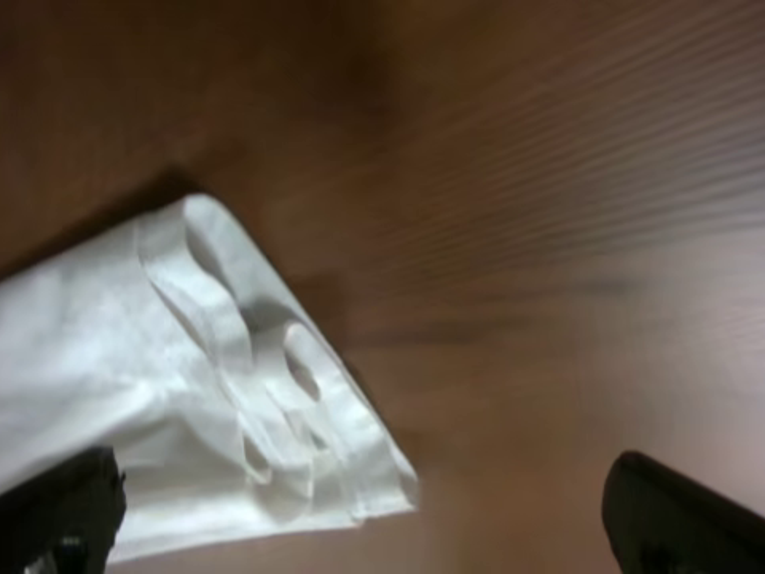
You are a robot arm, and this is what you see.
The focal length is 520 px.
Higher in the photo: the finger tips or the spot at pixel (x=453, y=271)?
the spot at pixel (x=453, y=271)
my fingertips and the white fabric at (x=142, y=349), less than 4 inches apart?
nope
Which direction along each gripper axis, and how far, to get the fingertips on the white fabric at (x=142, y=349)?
3.6 inches to the left, 1.6 inches down, 4.3 inches forward
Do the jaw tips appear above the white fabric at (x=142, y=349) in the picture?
nope
